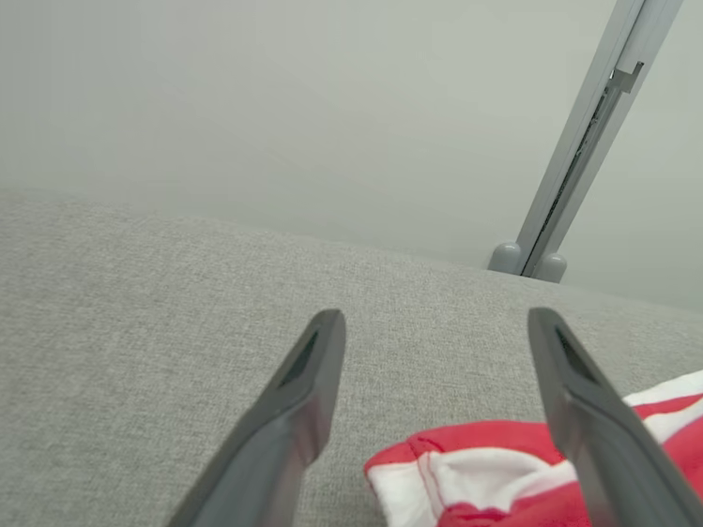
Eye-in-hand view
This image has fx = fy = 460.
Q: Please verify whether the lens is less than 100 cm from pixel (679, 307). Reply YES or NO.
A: YES.
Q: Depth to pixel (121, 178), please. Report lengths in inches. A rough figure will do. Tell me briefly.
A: From the lens, pixel (121, 178) is about 25 in away.
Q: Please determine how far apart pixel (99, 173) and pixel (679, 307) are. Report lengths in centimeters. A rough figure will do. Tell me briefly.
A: Pixel (679, 307) lies at a distance from pixel (99, 173) of about 85 cm.
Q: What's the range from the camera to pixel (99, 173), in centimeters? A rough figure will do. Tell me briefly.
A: Measured from the camera, pixel (99, 173) is 64 cm away.
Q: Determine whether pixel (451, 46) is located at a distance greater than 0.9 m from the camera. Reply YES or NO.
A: NO.
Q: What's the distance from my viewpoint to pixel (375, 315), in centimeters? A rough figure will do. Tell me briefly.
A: The estimated depth of pixel (375, 315) from the camera is 24 cm.
